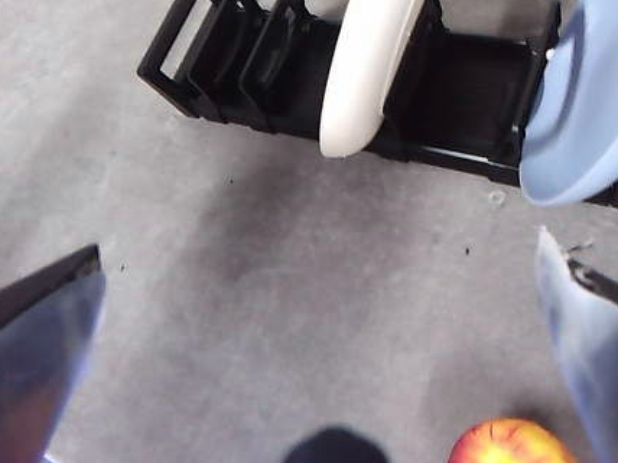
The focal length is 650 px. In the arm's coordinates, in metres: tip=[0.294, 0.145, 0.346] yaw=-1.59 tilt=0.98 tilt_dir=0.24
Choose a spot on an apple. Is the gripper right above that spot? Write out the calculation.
Apple: pixel (513, 456)
Spot straight below the gripper: (496, 444)
Gap right in the image ≈ 0.007 m
Gap up in the image ≈ -0.006 m
Image right, in the arm's axes = (cos(yaw), sin(yaw)) = (cos(-1.59), sin(-1.59)) = (-0.019, -1.000)
Image up, in the arm's axes = (-sin(yaw), cos(yaw)) = (1.000, -0.019)
Move = gap right × image right + gap up × image up = 0.007 × (-0.019, -1.000) + (-0.006) × (1.000, -0.019) = (-0.006, -0.007) m
New position = tip + move = (0.294, 0.145) + (-0.006, -0.007) = (0.288, 0.138) m
Distance to move = √((-0.006)² + (-0.007)²) = 0.009 m
Lined up (within 0.02 m)? 0.009 < 0.02, so yes
